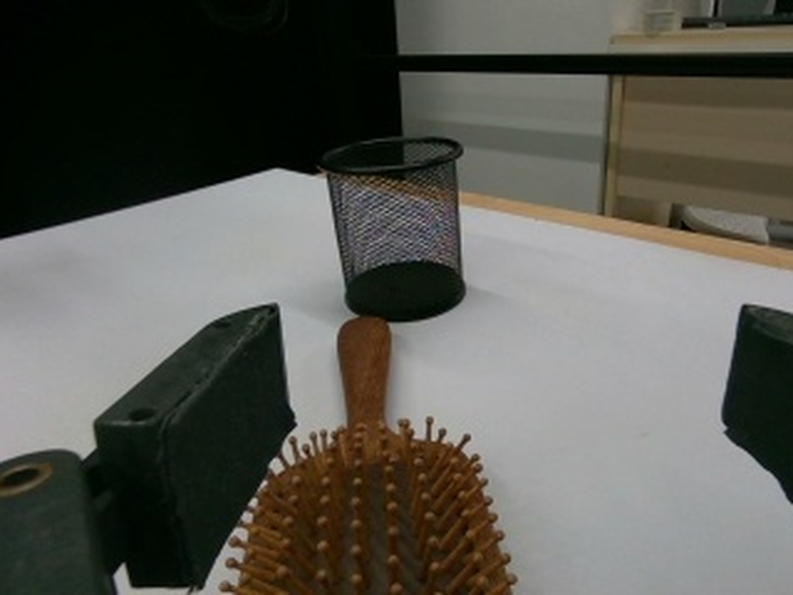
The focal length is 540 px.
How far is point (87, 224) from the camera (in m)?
0.538
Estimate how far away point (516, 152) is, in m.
1.645
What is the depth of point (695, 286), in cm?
36.5
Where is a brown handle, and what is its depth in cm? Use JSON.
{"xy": [365, 340], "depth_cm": 28.8}
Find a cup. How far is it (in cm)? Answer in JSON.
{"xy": [390, 174], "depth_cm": 29.8}
